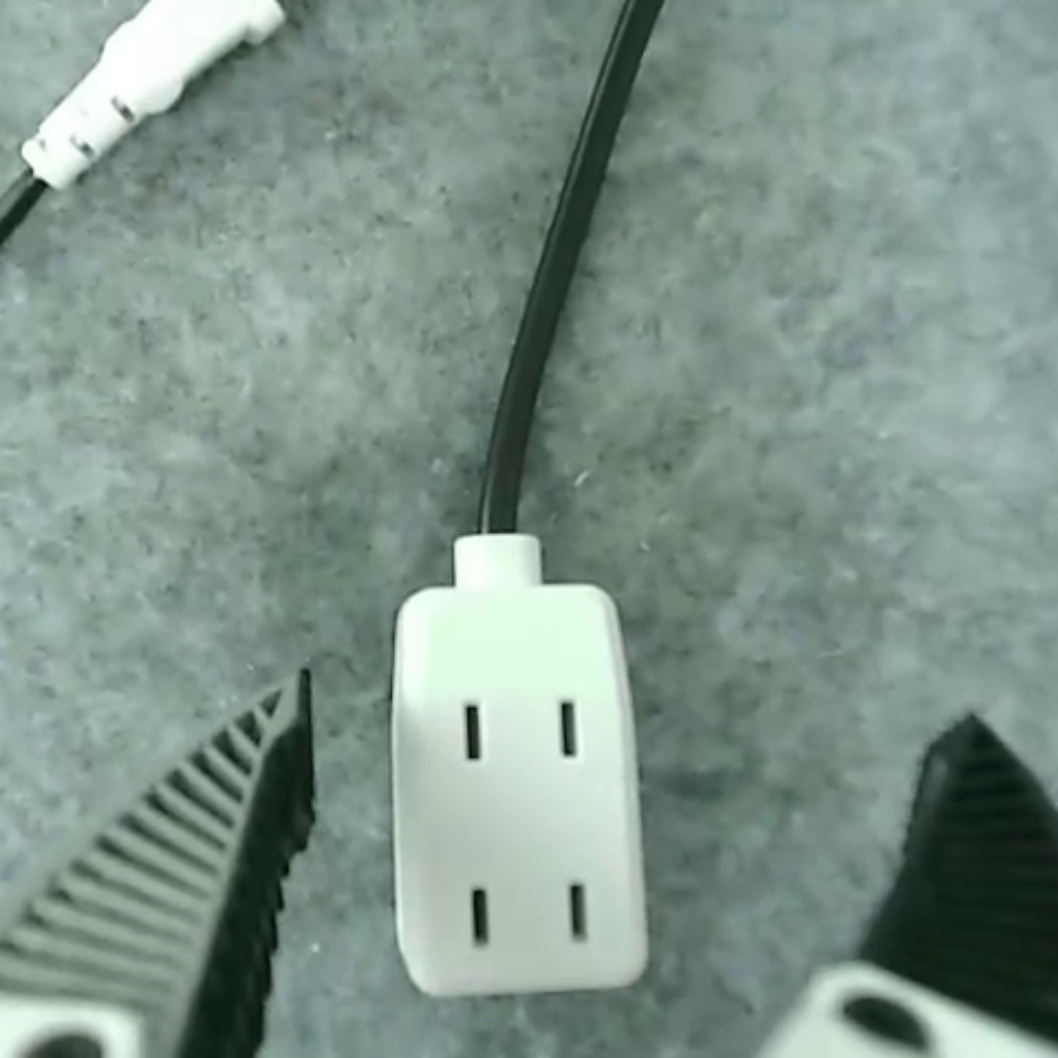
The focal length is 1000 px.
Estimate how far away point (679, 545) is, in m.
0.13
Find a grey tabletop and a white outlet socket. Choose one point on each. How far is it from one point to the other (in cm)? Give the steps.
Grey tabletop: pixel (862, 331), depth ≈ 12.6 cm
White outlet socket: pixel (514, 781), depth ≈ 10.9 cm
Gap across the image ≈ 6.9 cm
Depth gap = 12.6 - 10.9 = 1.7 cm
Straight-line distance = √(gap across the image² + depth gap²) = √(6.9² + 1.7²) = 7.1 cm
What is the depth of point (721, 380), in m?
0.13
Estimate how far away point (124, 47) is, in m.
0.11
